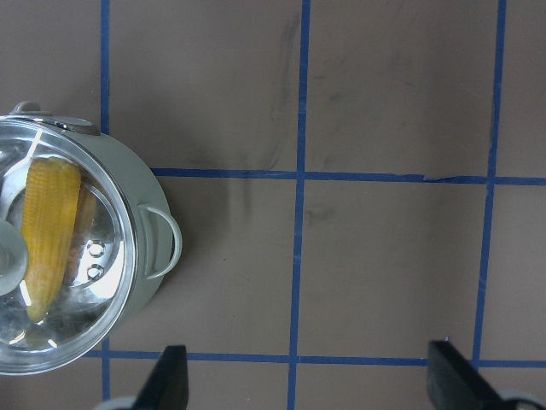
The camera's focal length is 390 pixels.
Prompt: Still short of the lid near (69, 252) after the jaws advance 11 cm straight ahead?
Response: Yep

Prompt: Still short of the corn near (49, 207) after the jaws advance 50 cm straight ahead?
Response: Nope

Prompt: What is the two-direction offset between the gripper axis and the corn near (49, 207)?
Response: It's 240 mm to the left and 34 mm up.

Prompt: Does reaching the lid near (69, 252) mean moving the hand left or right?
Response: Left, I think.

